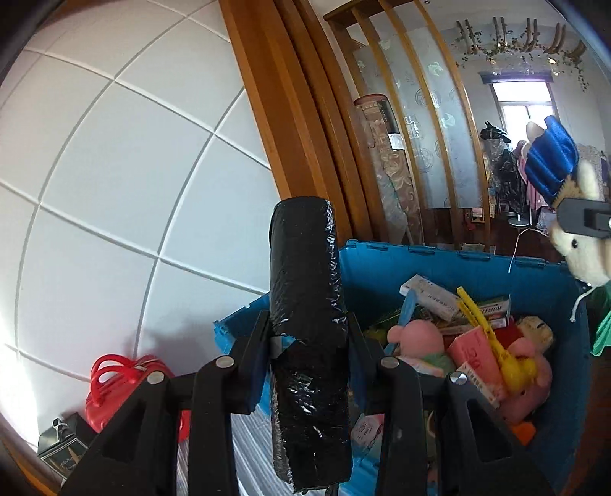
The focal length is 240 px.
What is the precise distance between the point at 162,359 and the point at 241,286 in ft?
1.16

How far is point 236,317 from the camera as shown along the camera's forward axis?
445 mm

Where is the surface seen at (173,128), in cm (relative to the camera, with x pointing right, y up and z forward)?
(-38.9, 38.9, 54.2)

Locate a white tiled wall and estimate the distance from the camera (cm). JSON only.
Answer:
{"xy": [115, 172], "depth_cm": 44.5}

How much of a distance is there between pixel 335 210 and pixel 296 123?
337 mm

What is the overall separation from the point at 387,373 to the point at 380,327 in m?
0.52

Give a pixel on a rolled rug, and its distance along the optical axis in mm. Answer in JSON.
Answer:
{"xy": [386, 160], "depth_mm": 1081}

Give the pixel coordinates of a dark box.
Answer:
[65, 446]

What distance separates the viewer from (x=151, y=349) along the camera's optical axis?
54.1cm

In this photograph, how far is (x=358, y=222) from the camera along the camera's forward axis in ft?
3.03

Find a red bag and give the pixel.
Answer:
[118, 385]

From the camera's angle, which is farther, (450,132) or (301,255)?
(450,132)

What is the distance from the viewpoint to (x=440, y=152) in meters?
1.11

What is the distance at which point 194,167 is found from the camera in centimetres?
61.0

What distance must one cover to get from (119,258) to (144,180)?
0.22 m

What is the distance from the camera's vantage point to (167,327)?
0.58m

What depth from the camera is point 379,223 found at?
1.03 meters

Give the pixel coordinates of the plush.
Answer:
(565,191)

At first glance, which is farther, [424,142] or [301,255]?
[424,142]

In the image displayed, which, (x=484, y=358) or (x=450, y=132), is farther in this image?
(x=450, y=132)

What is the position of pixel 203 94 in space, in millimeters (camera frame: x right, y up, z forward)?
(-330, 538, 582)

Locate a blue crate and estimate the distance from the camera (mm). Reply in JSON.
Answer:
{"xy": [458, 260], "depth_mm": 375}

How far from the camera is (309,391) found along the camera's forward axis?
3.14 inches
